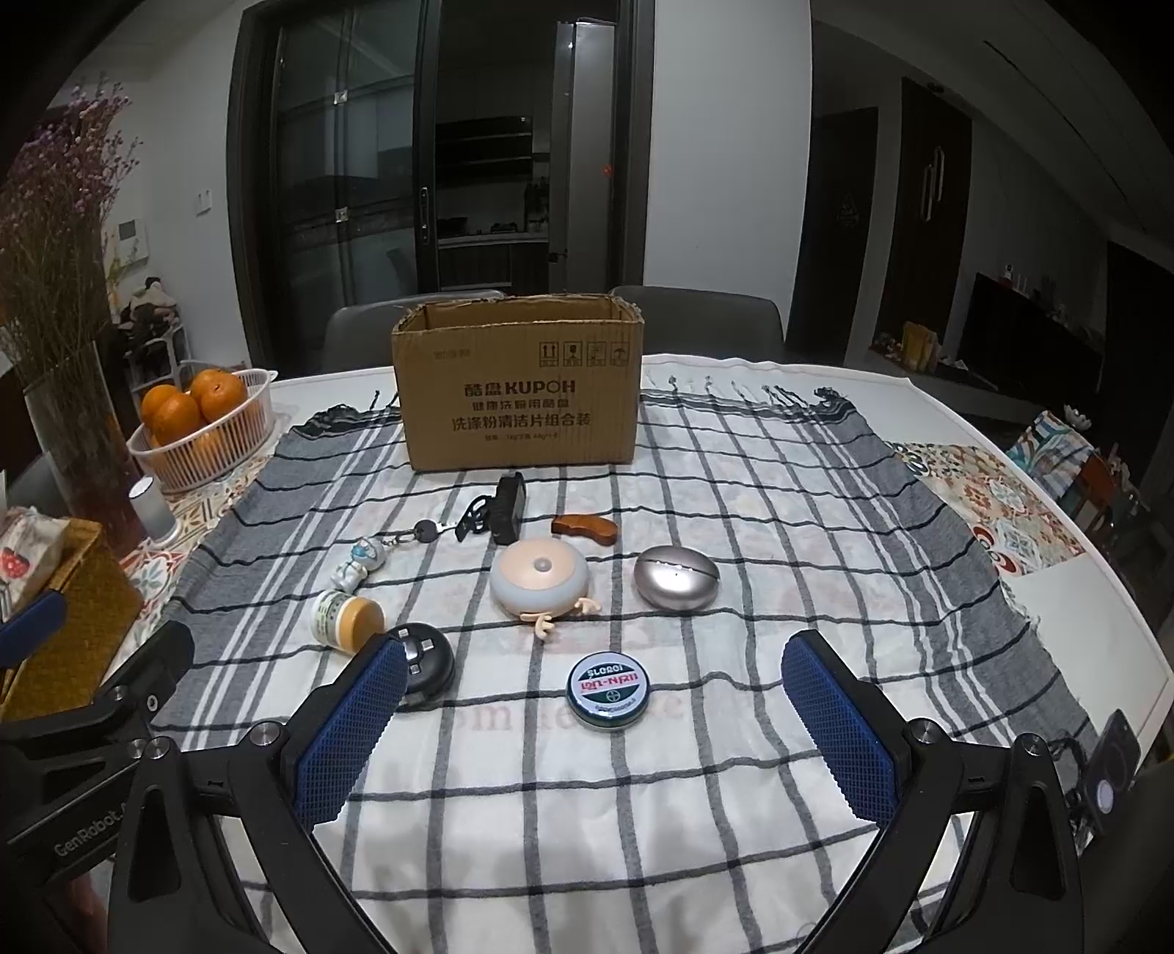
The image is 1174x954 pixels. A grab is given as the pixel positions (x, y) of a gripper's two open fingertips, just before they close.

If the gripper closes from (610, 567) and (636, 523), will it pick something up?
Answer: No

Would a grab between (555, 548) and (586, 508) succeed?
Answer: Yes

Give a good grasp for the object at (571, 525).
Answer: [[547, 520], [625, 539]]

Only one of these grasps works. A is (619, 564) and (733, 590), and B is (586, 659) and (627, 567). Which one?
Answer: A

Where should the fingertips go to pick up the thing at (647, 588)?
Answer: [[621, 597], [723, 573]]

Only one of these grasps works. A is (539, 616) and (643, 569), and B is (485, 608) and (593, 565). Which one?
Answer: B

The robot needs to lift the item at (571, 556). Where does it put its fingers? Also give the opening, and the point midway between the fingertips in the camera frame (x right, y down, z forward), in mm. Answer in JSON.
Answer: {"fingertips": [[478, 595], [602, 588]], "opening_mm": 90, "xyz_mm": [-38, 62, 318]}

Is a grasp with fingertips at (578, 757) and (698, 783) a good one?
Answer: No

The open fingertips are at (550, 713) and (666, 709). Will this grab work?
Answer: Yes

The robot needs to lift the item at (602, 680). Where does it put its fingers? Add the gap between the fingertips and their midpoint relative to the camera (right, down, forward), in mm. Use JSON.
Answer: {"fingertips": [[551, 689], [664, 700]], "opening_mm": 69, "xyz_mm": [9, 115, 257]}

